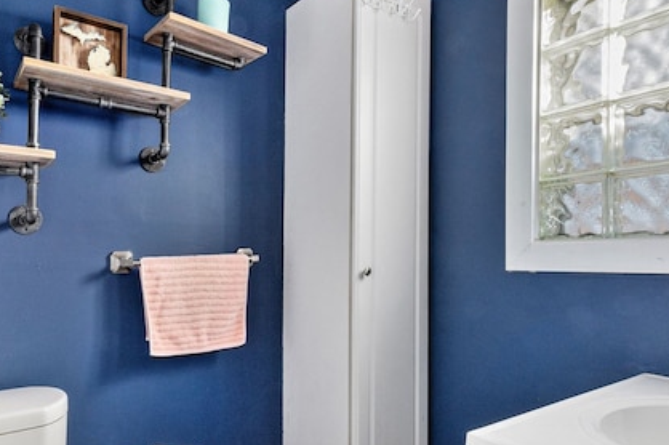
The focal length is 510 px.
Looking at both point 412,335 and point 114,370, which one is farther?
point 412,335

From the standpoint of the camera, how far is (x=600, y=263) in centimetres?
146

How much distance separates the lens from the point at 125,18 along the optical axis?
157cm

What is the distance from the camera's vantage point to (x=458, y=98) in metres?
1.83

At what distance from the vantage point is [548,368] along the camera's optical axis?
156cm

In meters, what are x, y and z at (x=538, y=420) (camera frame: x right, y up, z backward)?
(0.38, -0.37, -0.97)

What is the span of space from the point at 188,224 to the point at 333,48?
76 cm

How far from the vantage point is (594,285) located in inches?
58.6

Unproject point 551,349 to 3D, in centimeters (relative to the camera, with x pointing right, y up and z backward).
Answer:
(63, -38, -155)

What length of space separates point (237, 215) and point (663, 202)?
1230 mm

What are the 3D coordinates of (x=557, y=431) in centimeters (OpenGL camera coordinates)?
(39, -37, -93)

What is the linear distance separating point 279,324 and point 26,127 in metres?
1.07

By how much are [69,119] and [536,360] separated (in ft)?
5.13

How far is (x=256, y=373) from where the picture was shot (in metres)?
1.80

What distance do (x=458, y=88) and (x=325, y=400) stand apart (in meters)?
1.16

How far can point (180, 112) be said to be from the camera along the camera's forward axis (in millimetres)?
1666

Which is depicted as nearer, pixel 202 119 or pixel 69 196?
pixel 69 196

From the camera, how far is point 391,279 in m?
1.73

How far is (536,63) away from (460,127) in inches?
11.5

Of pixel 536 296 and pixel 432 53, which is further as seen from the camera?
pixel 432 53

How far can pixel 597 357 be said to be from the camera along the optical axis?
1.46 metres
